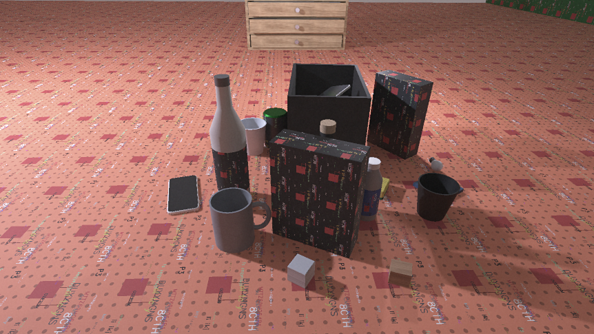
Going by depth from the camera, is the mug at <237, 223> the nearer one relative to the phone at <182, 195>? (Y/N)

Y

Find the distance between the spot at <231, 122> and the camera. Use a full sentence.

The camera is separated from the spot at <231, 122> by 68.2cm.

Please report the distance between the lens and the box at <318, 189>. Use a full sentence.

From the viewpoint of this photo, the box at <318, 189> is 60.0cm away.

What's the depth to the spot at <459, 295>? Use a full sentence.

The range from the camera to the spot at <459, 295> is 58.3cm.

